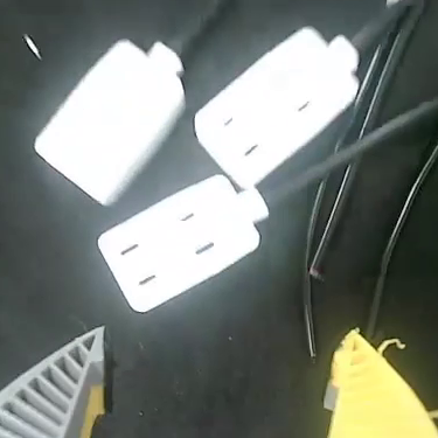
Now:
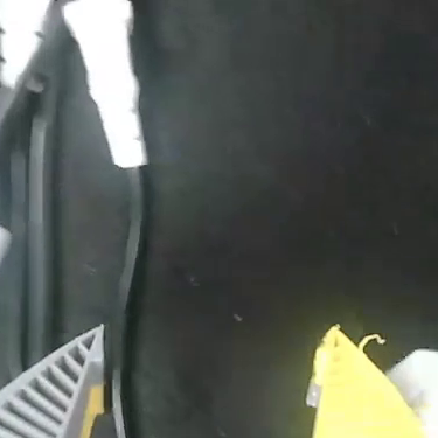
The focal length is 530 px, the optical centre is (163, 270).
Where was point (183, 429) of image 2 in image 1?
[434, 294]
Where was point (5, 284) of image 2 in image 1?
[334, 139]
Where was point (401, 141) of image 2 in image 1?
out of view
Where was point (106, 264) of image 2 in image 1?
[420, 149]
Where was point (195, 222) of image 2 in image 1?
out of view
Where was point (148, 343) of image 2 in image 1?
[431, 221]
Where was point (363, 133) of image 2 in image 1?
out of view
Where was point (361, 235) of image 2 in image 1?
out of view
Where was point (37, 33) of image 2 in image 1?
out of view
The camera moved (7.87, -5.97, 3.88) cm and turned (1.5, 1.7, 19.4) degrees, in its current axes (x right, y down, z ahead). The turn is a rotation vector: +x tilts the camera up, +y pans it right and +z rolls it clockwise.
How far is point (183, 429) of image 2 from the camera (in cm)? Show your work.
In image 1: (434, 294)
Lens distortion: small
Without the rotation = (434, 294) rotated by (-1.5, -1.7, -19.4) degrees = (410, 220)
Disparity in x = 410 − 183 = 227 px
Pixels from centre = 410 − 163 = 247 px
Depth = (focal length × move right − pixels from centre × move ahead) / disparity = (530 × 7.87 − 247 × 3.88) / 227 = (4171.1 − 958.36) / 227 = 3212.74 / 227 = 14.2 cm
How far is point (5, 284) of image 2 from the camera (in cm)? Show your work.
In image 1: (334, 139)
Lens distortion: small
Without the rotation = (334, 139) rotated by (-1.5, -1.7, -19.4) degrees = (266, 108)
Disparity in x = 266 − 5 = 261 px
Pixels from centre = 266 − 163 = 103 px
Depth = (focal length × move right − pixels from centre × move ahead) / disparity = (530 × 7.87 − 103 × 3.88) / 261 = (4171.1 − 399.64) / 261 = 3771.46 / 261 = 14.5 cm
